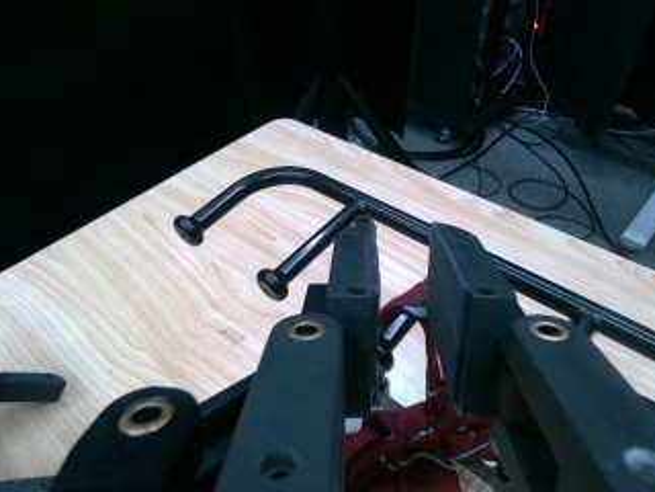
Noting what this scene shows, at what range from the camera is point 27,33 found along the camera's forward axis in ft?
2.411

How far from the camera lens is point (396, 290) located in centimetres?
38.4

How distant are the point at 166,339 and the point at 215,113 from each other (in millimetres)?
870

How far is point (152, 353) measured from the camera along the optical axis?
0.365 metres

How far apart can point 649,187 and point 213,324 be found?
63.39 inches

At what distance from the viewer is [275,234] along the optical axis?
44.9cm

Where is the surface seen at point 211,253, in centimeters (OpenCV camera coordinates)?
(-11.0, 0.7, 44.0)

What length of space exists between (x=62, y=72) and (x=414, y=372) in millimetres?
797

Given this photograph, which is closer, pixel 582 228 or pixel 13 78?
pixel 13 78

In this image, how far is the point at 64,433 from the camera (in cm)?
32.6

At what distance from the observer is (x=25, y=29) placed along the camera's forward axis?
2.399 feet

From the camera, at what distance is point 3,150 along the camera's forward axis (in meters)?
0.762

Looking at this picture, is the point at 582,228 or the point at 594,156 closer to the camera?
the point at 582,228

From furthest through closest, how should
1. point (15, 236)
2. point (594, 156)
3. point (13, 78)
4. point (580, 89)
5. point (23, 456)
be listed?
point (594, 156) > point (580, 89) > point (15, 236) > point (13, 78) > point (23, 456)

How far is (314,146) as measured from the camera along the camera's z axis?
561 millimetres

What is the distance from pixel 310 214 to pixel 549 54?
5.442 ft

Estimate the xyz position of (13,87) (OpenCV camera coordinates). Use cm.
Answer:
(-49.3, -25.1, 74.2)
